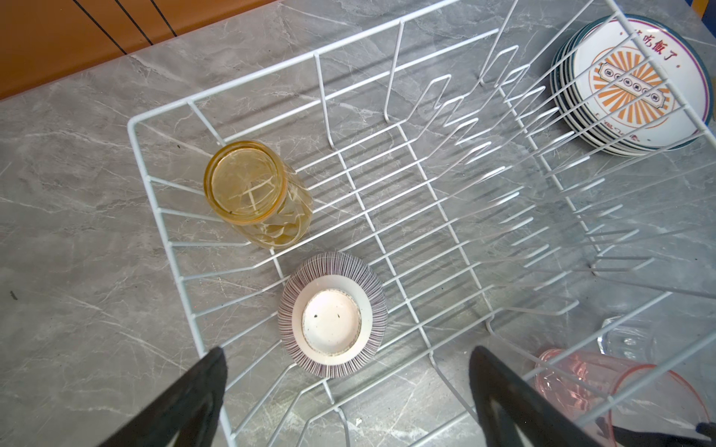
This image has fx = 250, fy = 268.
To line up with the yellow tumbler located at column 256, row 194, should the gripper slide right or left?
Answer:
Left
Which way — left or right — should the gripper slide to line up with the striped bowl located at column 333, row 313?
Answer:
Left
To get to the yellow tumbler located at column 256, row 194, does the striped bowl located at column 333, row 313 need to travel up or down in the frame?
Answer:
Up
